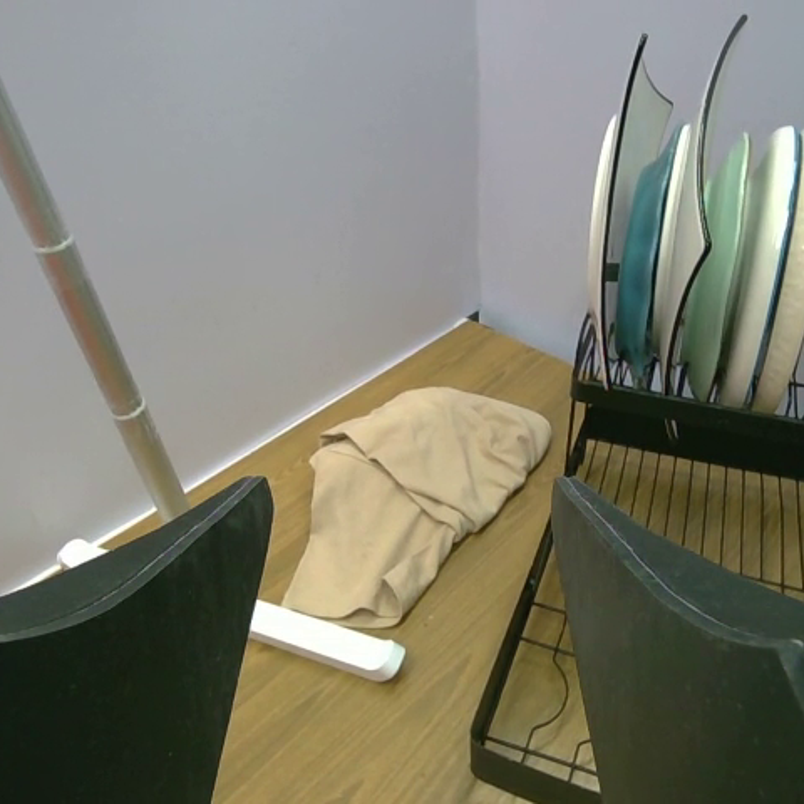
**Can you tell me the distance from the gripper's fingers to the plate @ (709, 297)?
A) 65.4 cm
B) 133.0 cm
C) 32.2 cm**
C

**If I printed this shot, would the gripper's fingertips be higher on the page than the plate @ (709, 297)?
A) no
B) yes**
A

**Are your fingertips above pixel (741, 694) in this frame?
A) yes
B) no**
A

